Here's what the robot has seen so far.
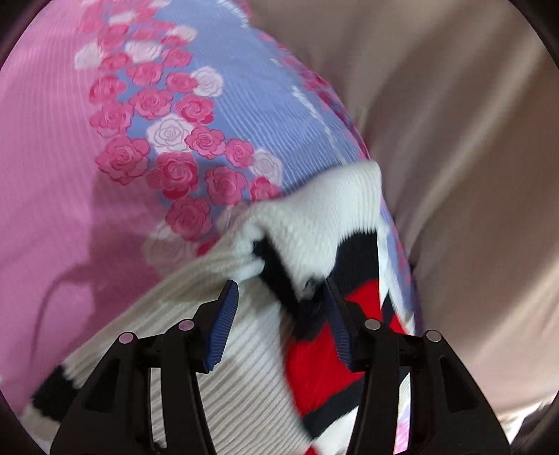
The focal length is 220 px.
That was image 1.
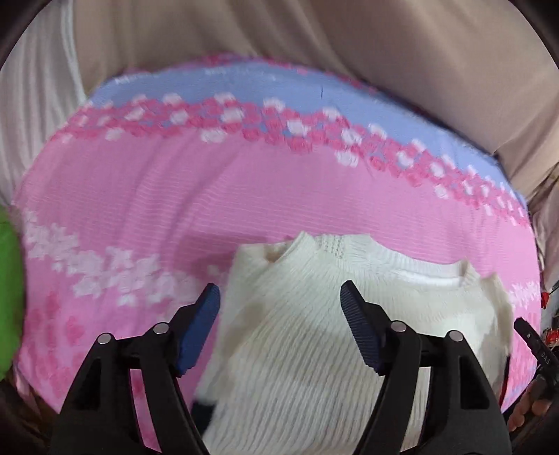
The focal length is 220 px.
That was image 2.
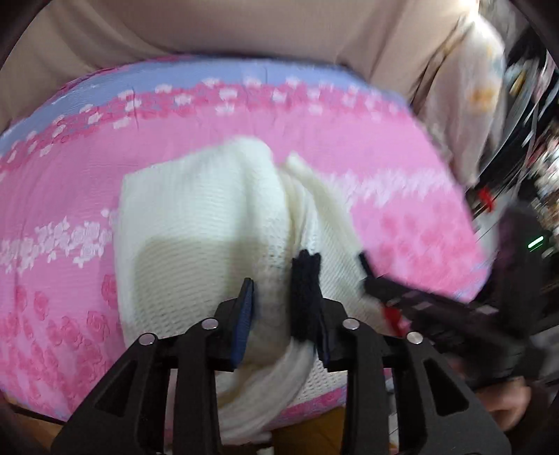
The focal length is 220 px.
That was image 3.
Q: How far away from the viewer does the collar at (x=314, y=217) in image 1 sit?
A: 5.8in
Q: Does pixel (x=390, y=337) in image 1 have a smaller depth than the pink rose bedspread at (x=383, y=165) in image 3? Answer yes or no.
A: Yes
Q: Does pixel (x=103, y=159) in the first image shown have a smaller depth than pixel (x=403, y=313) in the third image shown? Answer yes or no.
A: Yes
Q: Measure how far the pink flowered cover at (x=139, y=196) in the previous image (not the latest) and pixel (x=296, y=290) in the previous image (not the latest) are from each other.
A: 7.9in
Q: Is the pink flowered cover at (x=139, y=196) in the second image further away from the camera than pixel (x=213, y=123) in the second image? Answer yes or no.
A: No
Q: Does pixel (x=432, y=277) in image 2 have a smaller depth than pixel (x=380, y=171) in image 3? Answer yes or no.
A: Yes
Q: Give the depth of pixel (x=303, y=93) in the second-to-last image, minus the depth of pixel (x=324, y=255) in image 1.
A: 8.4in
